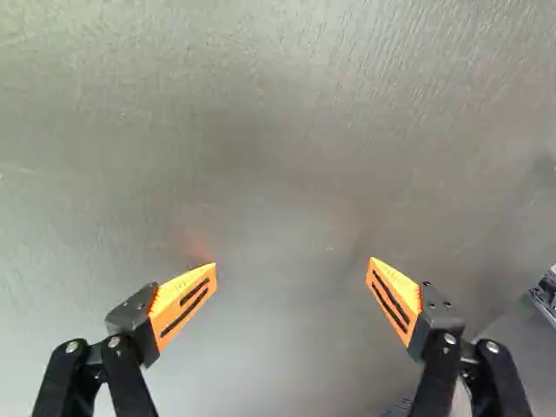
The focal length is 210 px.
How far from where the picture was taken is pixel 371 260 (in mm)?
174

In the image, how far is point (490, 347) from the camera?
0.100 m

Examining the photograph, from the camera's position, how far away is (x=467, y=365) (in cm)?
10.1

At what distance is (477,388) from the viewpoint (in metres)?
0.098

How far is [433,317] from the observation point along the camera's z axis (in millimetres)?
110

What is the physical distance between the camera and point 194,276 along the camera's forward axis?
0.156 m

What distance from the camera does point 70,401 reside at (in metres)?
0.076
